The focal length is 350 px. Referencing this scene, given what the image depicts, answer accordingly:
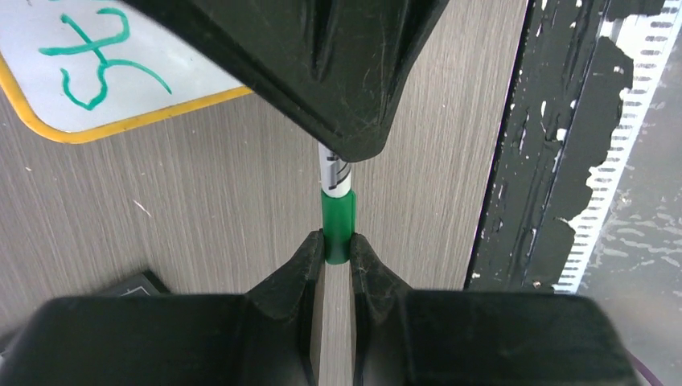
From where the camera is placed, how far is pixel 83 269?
0.424 metres

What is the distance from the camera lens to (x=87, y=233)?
0.402 metres

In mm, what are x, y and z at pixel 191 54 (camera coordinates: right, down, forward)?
(-93, -88, 215)

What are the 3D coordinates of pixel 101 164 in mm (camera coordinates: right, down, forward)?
(-254, -33, 366)

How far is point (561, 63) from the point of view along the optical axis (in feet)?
1.028

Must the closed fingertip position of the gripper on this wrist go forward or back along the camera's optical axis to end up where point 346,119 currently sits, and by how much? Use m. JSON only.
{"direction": "back", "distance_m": 0.065}

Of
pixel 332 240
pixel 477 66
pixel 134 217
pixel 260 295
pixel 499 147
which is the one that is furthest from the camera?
pixel 134 217

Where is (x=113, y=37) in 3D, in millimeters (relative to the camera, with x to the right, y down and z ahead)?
(-122, -85, 184)

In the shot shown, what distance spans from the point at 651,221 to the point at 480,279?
18.9 centimetres

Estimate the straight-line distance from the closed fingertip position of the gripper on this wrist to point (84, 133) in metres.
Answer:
0.145

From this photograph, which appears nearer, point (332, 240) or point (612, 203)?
point (332, 240)

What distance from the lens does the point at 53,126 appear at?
0.171 m

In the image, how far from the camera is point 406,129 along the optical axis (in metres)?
0.343

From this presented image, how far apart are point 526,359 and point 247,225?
382 mm

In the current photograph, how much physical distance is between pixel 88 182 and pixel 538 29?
47.4cm

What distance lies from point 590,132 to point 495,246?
0.487 ft

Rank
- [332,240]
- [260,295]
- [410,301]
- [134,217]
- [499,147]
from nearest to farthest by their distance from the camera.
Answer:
[410,301] → [260,295] → [332,240] → [499,147] → [134,217]

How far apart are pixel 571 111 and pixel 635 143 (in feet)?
0.249

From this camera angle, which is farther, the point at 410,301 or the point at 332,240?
the point at 332,240

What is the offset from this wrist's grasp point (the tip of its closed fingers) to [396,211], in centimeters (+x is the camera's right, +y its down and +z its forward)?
(6.3, 0.0, 23.0)

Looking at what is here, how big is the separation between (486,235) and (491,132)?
117 millimetres

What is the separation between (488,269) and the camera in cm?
40.5

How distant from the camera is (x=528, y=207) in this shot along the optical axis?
371 mm

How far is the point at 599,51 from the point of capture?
1.003 ft

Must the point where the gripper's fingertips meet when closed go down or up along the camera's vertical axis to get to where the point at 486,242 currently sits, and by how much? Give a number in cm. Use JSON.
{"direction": "down", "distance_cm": 3.5}

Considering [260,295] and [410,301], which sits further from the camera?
[260,295]

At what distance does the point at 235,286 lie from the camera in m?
0.427
